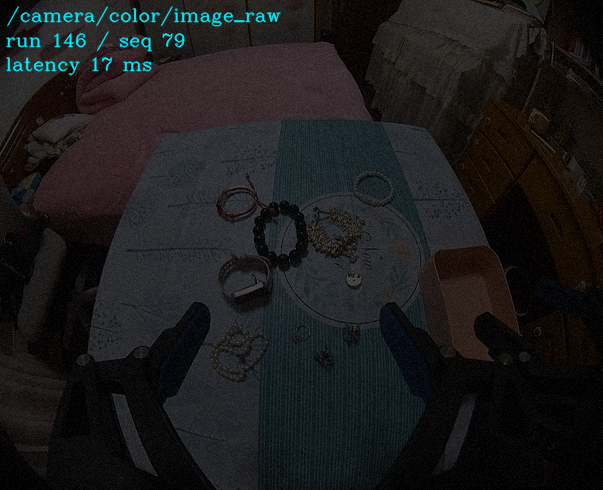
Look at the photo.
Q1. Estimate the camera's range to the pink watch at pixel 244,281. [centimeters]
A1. 29

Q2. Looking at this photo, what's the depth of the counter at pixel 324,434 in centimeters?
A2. 19

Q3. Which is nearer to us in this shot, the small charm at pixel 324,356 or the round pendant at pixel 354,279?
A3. small charm

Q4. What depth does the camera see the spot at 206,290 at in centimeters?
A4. 28

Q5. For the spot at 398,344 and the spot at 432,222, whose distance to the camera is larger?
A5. spot at 432,222

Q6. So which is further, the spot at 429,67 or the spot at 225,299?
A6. spot at 429,67

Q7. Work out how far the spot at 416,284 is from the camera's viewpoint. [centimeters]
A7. 28

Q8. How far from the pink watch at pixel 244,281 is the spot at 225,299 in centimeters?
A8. 3

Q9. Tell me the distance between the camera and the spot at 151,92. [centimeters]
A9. 104

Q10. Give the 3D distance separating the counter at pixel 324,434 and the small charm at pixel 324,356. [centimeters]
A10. 10

